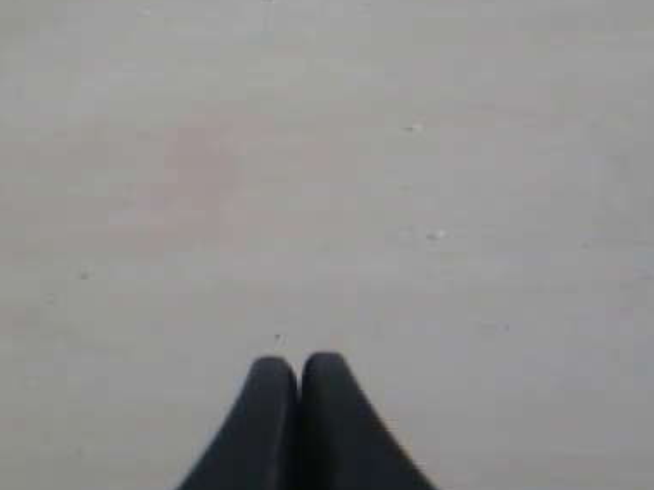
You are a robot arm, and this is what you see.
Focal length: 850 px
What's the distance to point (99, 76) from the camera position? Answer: Approx. 0.532 m.
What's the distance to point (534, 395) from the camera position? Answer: Approx. 0.326 m.
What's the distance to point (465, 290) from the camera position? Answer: Approx. 0.368 m.
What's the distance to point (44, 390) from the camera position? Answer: Approx. 0.347 m.
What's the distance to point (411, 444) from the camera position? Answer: Approx. 0.315 m.
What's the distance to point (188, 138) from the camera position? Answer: Approx. 0.472 m.
